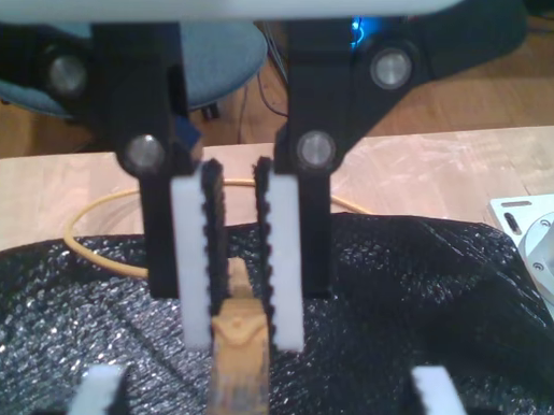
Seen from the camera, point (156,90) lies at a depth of 11 cm.
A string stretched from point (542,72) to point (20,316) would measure 203 cm.
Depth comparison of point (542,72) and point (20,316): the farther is point (542,72).
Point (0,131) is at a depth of 177 cm.
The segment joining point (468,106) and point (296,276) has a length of 195 cm.
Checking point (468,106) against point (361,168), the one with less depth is point (361,168).
